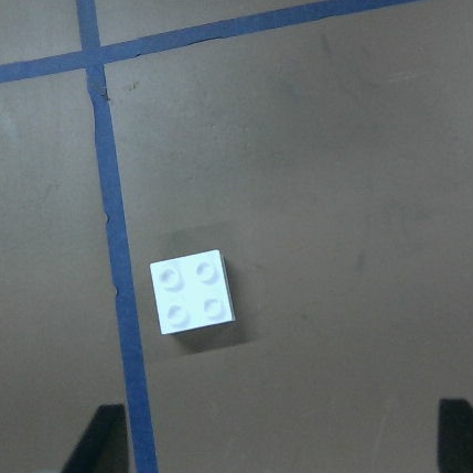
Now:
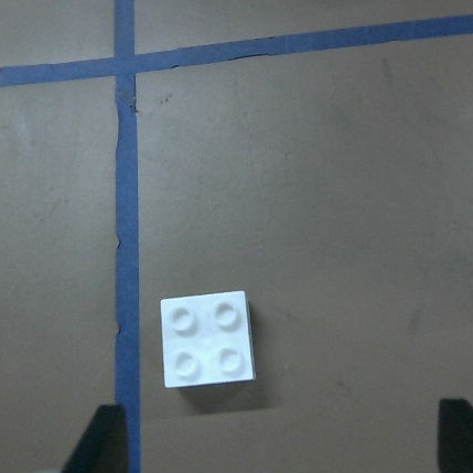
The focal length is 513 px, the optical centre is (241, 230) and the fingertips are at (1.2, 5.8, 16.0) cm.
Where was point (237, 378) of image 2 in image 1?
[220, 320]
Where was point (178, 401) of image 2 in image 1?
[173, 344]
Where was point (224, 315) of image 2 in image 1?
[204, 272]
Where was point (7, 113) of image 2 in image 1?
out of view
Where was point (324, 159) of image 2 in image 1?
[277, 129]
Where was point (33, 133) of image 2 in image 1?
[18, 128]
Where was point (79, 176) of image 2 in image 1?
[65, 163]
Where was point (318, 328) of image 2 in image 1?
[282, 273]
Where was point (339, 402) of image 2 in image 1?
[304, 332]
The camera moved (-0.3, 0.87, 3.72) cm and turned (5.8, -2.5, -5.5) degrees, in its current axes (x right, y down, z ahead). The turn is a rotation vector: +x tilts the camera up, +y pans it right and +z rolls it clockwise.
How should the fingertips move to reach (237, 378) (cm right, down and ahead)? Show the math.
Match in image 1: (220, 320)
Lens distortion: small
Without the rotation = (220, 320) rotated by (-5.8, 2.5, 5.5) degrees = (231, 373)
Parallax in x = 231 − 237 = -6 px, too small to triangulate
Depth by eye ≈ 18.1 cm
Right of the camera = (x − centre x) × depth ÷ focal length = (237 − 241) × 18.1 ÷ 513 = -0.1 cm
Down from the camera = (y − centre y) × depth ÷ focal length = (378 − 230) × 18.1 ÷ 513 = 5.2 cm
Offset = (right, down, depth) − fingertips = (-0.1, 5.2, 18.1) − (1.2, 5.8, 16.0) = (-1.3, -0.6, 2.1) cm
Between the fingers? no
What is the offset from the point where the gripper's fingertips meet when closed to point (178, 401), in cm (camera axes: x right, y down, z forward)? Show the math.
Match in image 1: (173, 344)
Lens distortion: small
Without the rotation = (173, 344) rotated by (-5.8, 2.5, 5.5) degrees = (181, 393)
Parallax in y = 393 − 401 = -8 px, too small to triangulate
Depth by eye ≈ 19.9 cm
Right of the camera = (x − centre x) × depth ÷ focal length = (178 − 241) × 19.9 ÷ 513 = -2.4 cm
Down from the camera = (y − centre y) × depth ÷ focal length = (401 − 230) × 19.9 ÷ 513 = 6.6 cm
Offset = (right, down, depth) − fingertips = (-2.4, 6.6, 19.9) − (1.2, 5.8, 16.0) = (-3.6, 0.8, 3.9) cm
Between the fingers? no
